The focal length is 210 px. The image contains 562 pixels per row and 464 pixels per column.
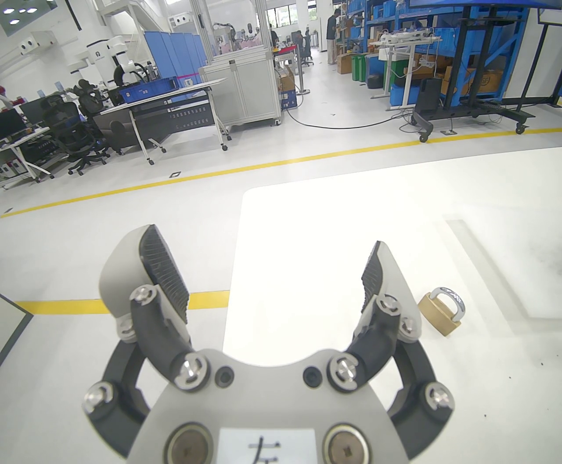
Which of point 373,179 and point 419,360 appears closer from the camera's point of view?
point 419,360

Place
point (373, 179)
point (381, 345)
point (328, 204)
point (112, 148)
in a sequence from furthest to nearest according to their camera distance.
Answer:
point (112, 148)
point (373, 179)
point (328, 204)
point (381, 345)

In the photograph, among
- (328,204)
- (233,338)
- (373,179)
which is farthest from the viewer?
(373,179)

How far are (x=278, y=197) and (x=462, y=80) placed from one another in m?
2.577

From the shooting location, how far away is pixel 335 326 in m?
0.271

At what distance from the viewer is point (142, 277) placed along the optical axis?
0.290 ft

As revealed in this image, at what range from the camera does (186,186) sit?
2.134 meters

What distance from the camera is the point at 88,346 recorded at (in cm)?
107.2

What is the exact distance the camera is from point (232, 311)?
1.016 ft

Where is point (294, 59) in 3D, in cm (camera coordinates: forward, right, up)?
(386.2, 40.0, 332.9)

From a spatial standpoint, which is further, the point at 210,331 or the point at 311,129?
the point at 311,129

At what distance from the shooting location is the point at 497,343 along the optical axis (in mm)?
222

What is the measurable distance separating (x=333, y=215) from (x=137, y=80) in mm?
4013

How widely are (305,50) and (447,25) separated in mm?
4396

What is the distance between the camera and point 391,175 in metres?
0.468

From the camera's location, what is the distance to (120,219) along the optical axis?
1943 mm

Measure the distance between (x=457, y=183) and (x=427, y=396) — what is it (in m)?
0.511

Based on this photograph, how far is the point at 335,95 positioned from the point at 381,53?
812 mm

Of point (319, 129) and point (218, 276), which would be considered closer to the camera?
point (218, 276)

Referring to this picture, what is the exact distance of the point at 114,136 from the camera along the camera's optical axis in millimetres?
3156

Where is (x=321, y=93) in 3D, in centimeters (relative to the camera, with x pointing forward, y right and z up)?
(358.6, 83.5, 244.3)

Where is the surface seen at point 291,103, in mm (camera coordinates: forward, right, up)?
(3303, 288, 2090)

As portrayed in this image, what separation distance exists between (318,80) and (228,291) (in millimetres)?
4902
